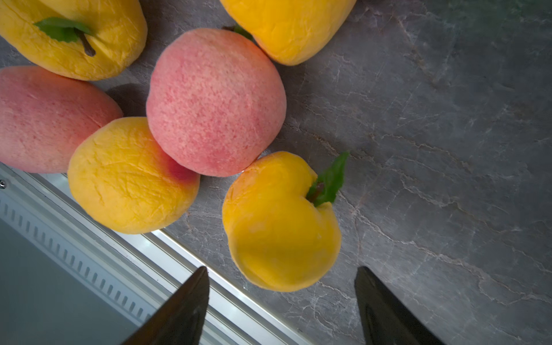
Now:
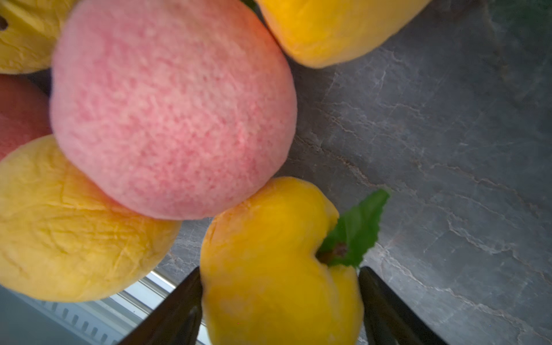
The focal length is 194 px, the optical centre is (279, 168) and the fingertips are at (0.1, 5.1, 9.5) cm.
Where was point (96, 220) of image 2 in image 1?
[152, 181]
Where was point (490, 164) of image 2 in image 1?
[425, 132]
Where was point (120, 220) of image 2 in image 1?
[164, 186]
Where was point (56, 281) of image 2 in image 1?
[117, 212]
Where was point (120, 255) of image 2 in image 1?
[157, 208]
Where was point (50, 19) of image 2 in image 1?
[117, 51]
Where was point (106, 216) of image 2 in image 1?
[158, 181]
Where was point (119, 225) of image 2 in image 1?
[163, 189]
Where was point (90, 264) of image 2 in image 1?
[140, 208]
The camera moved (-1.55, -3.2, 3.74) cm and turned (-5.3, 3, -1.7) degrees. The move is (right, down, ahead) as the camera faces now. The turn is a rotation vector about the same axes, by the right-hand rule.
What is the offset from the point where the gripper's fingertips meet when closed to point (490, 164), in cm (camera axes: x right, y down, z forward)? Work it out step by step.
In image 1: (425, 132)
Lens distortion: small
Without the rotation = (425, 132) rotated by (5.3, -3, 1.7) degrees = (414, 119)
Parallax in x = 414 - 490 = -76 px
Pixels from centre = 414 - 279 = 135 px
Depth = (focal length × move right - pixels from centre × move ahead) / parallax = (194 × (-1.55) - 135 × 3.74) / (-76) = (-300.7 - 504.9) / (-76) = -805.6 / (-76) = 10.6 cm
Right of the camera = (x - centre x) × depth / focal length = (490 - 279) × 10.6 / 194 = 11.5 cm
Down from the camera = (y - centre y) × depth / focal length = (164 - 168) × 10.6 / 194 = -0.2 cm
Offset = (right, down, depth) - fingertips = (11.5, -0.2, 10.6) - (0.1, 5.1, 9.5) = (11.4, -5.3, 1.1) cm
Between the fingers? no
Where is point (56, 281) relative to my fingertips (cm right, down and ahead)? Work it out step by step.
In image 1: (117, 212)
Lens distortion: small
Without the rotation = (117, 212) rotated by (5.3, -3, 1.7) degrees = (101, 190)
Parallax in y = 190 - 281 = -91 px
Pixels from centre = 190 - 168 = 22 px
Depth = (focal length × move down - pixels from centre × move ahead) / parallax = (194 × (-3.2) - 22 × 3.74) / (-91) = (-620.8 - 82.28) / (-91) = -703.08 / (-91) = 7.7 cm
Right of the camera ≈ -8.9 cm
Down from the camera ≈ 4.2 cm
Offset = (right, down, depth) - fingertips = (-8.9, 4.2, 7.7) - (0.1, 5.1, 9.5) = (-9.0, -0.9, -1.8) cm
Between the fingers? no
